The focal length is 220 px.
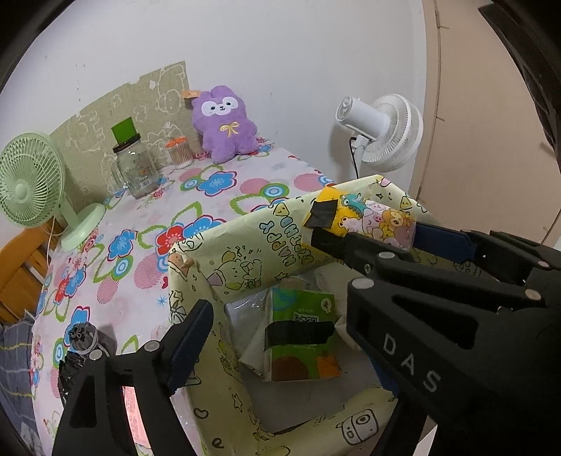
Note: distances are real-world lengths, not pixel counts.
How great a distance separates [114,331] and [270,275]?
0.721ft

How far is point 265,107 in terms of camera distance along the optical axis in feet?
1.80

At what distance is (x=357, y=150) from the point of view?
609 millimetres

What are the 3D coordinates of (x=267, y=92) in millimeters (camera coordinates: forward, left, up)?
(517, 44, 445)

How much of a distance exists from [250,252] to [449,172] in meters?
1.11

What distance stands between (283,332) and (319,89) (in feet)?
2.38

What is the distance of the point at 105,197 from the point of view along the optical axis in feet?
1.52

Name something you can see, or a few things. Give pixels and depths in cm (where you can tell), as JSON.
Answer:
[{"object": "green fan", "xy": [32, 189]}, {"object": "small tub", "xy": [179, 153], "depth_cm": 45.0}, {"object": "jar", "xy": [135, 168], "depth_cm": 36.5}, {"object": "box", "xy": [245, 231], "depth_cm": 15.4}, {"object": "purple plush", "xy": [227, 122], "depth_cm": 42.1}, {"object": "white fan", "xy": [382, 133], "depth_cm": 54.9}]

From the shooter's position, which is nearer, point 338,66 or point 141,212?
point 141,212

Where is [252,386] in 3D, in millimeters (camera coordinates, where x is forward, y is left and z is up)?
(148, 25, -115)

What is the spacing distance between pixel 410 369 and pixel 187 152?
0.57m

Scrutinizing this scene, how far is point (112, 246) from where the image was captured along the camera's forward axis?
30.9 centimetres

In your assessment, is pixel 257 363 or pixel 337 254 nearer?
pixel 337 254

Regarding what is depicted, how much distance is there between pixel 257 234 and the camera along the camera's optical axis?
6.26 inches

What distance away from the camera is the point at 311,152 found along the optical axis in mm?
727

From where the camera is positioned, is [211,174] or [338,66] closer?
[211,174]

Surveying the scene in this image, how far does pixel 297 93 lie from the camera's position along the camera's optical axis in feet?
1.82

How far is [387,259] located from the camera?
77mm
